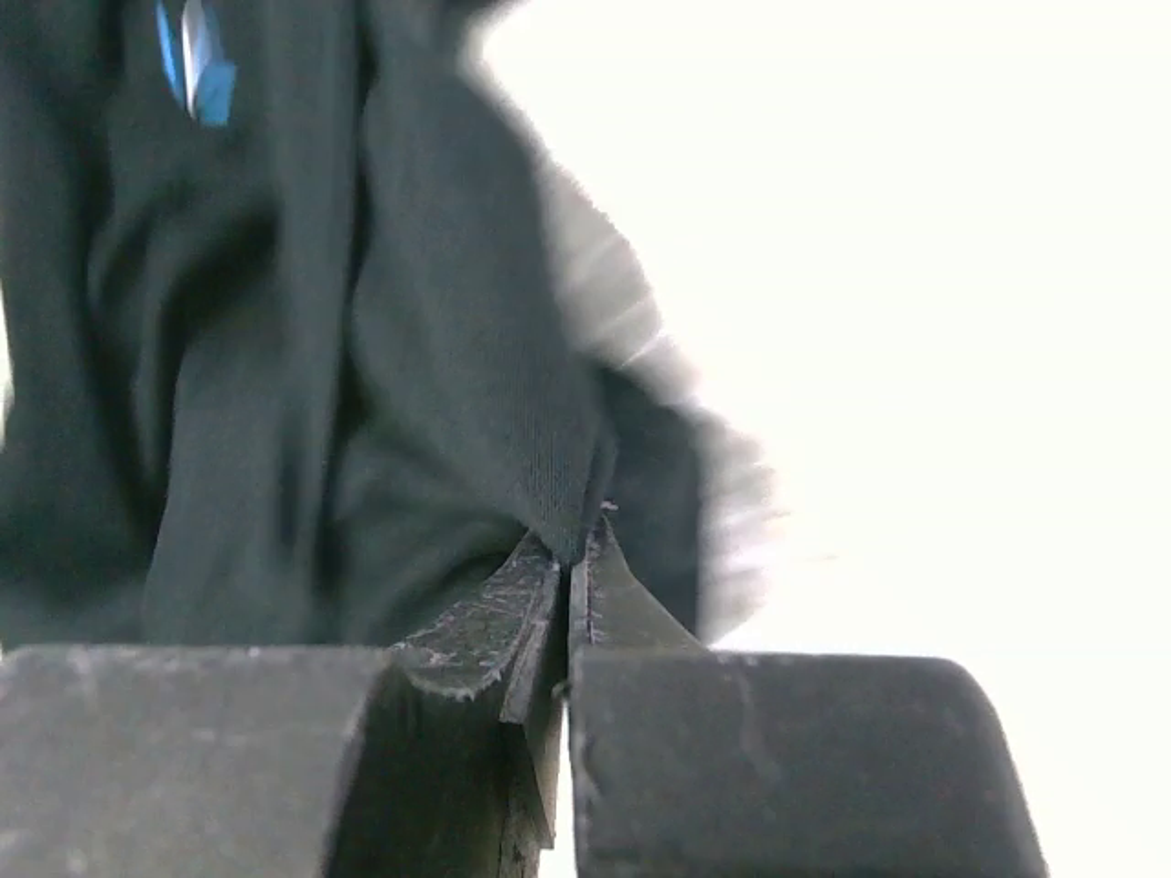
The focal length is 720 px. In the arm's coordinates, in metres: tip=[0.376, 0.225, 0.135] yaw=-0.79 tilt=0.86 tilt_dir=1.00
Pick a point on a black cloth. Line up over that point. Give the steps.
Black cloth: pixel (306, 397)
Spot straight below the gripper: (663, 474)
Error right in the image ≈ -0.125 m
Error up in the image ≈ 0.027 m
Image right, in the arm's axes = (cos(yaw), sin(yaw)) = (cos(-0.79), sin(-0.79)) = (0.704, -0.710)
Image up, in the arm's axes = (-sin(yaw), cos(yaw)) = (0.710, 0.704)
Move = error right * image right + error up * image up = -0.125 * (0.704, -0.710) + 0.027 * (0.710, 0.704) = (-0.069, 0.108) m
Target = tip + move = (0.376, 0.225) + (-0.069, 0.108) = (0.307, 0.333) m
Length of the move = sqrt((-0.069)^2 + 0.108^2) = 0.128 m
Lined up to begin with (within 0.02 m)? 0.128 >= 0.02, so no
